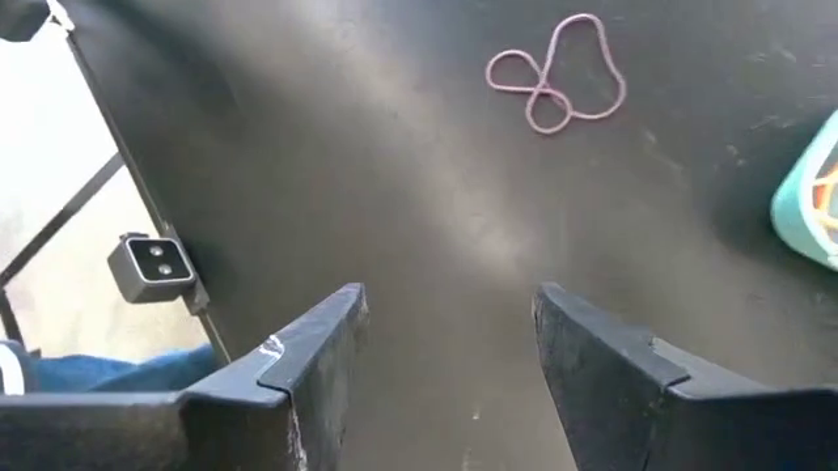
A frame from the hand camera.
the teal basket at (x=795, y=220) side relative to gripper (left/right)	Right
